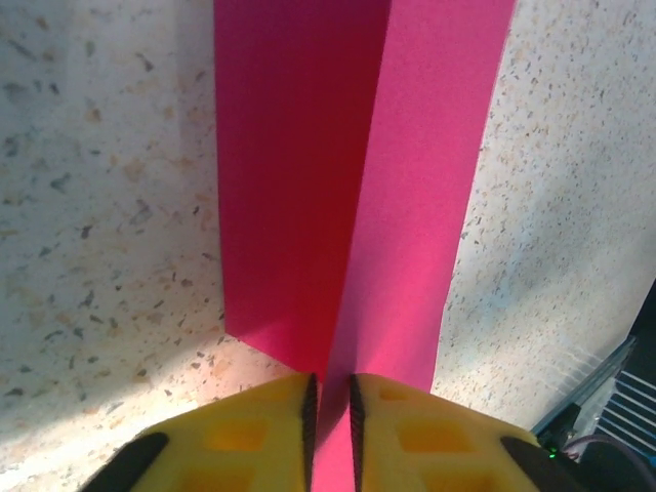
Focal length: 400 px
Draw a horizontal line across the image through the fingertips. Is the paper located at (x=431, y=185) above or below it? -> Above.
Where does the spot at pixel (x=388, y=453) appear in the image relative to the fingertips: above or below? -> Below.
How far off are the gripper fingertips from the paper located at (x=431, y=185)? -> Approx. 5.4 centimetres.
